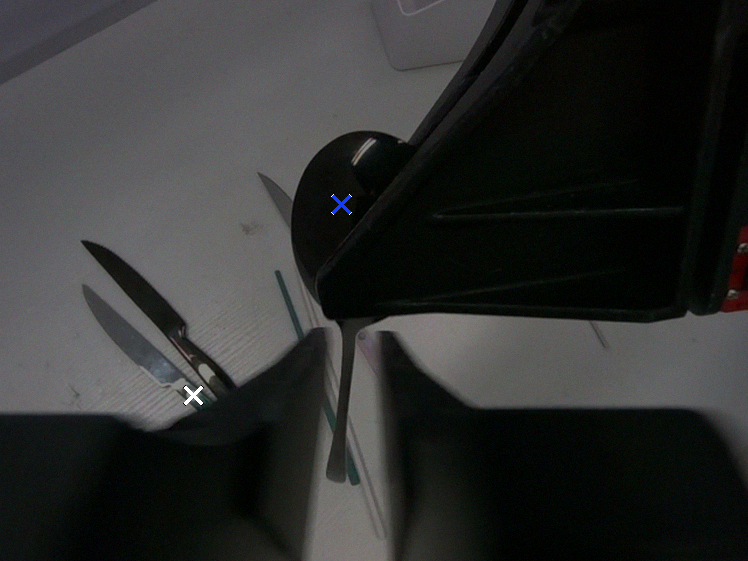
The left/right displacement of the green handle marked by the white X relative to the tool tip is 13.5 centimeters to the left.
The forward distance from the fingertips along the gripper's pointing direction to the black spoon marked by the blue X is 1.3 centimeters.
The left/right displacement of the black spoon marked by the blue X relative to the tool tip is 0.2 centimeters to the left.
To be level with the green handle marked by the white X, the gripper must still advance 8.1 centimeters.
